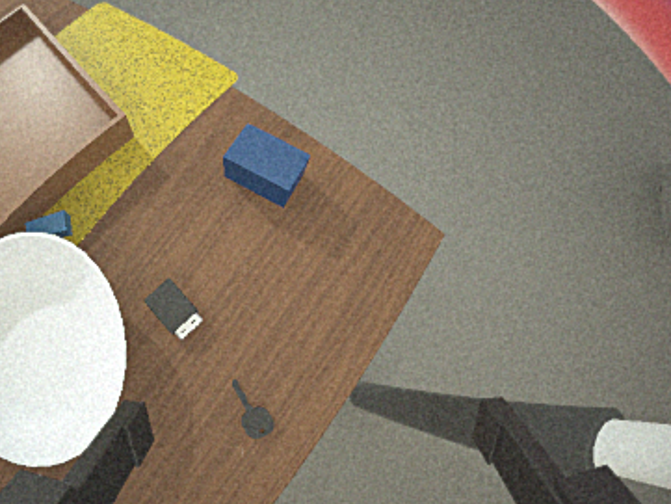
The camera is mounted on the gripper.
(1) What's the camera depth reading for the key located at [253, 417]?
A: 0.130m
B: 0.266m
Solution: B: 0.266m
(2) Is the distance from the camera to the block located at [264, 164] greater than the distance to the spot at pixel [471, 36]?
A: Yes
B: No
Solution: B: No
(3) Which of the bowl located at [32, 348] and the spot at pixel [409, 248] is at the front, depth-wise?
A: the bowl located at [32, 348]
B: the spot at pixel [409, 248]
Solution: A: the bowl located at [32, 348]
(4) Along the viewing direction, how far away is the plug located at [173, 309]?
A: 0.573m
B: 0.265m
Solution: B: 0.265m
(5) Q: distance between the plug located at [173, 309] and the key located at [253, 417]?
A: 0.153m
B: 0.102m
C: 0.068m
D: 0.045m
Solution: B: 0.102m
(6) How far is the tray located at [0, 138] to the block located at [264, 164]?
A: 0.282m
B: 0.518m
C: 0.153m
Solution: A: 0.282m
